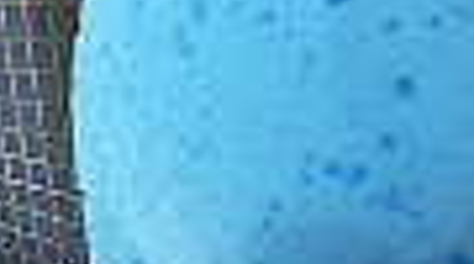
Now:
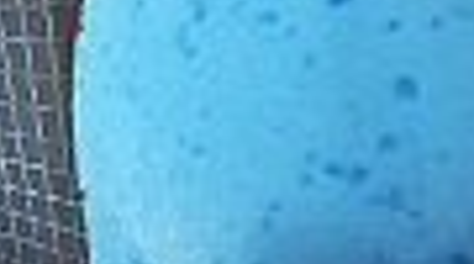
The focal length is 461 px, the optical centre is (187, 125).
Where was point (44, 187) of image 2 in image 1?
[47, 182]
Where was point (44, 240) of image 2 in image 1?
[50, 235]
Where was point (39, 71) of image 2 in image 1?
[41, 69]
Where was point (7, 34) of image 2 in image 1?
[10, 32]
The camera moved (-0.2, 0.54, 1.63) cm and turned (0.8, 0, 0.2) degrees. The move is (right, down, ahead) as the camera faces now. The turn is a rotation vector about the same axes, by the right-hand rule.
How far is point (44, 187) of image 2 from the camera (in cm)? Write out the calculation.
Same point in image 1: (47, 182)
Lens distortion: small
Without the rotation = (47, 182) rotated by (-0.8, 0, -0.2) degrees = (47, 189)
Disparity in x = 47 - 44 = 3 px, too small to triangulate
Depth by eye: about 76.1 cm
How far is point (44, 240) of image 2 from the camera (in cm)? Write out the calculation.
Same point in image 1: (50, 235)
Lens distortion: small
Without the rotation = (50, 235) rotated by (-0.8, 0, -0.2) degrees = (50, 242)
Disparity in x = 50 - 44 = 6 px, too small to triangulate
Depth by eye: about 80.2 cm
